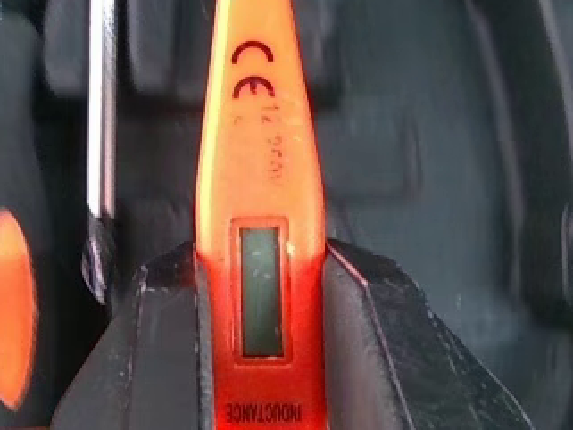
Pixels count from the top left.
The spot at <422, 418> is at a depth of 0.064 m.
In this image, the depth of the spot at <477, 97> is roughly 0.148 m.
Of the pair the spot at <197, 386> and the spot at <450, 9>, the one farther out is the spot at <450, 9>.
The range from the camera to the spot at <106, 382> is 0.067 m.
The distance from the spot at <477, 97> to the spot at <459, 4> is 0.021 m.
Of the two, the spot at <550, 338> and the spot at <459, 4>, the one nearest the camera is the spot at <550, 338>.
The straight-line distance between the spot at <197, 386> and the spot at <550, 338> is 0.087 m.
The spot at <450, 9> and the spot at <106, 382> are 0.116 m apart.
